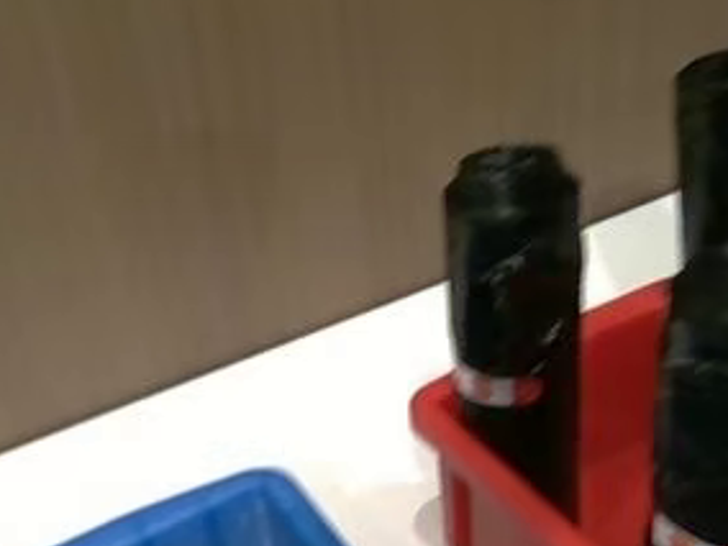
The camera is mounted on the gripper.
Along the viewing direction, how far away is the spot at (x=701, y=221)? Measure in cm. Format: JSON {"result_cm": 35.7}
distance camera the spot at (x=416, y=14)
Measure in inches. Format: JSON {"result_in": 19.4}
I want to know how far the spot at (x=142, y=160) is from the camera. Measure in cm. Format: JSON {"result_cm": 44.9}
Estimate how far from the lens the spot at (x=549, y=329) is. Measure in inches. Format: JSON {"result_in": 12.1}
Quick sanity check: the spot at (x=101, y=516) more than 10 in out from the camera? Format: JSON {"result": true}
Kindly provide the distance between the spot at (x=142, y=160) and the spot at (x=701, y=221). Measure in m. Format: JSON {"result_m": 0.234}
